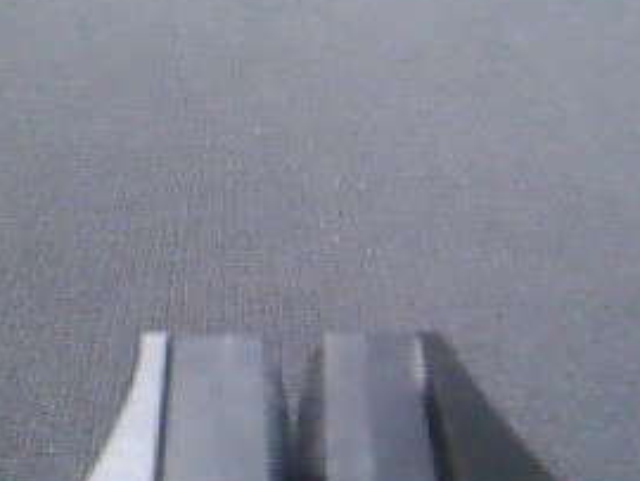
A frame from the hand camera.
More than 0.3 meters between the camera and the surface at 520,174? yes
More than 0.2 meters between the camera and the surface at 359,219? yes
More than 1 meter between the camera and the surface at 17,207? no
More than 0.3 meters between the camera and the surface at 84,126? yes
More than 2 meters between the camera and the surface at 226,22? no
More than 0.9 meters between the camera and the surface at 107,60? no
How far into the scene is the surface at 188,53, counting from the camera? The camera is 0.640 meters from the surface at 188,53.
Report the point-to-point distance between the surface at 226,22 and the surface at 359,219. Approximately 0.255 meters.
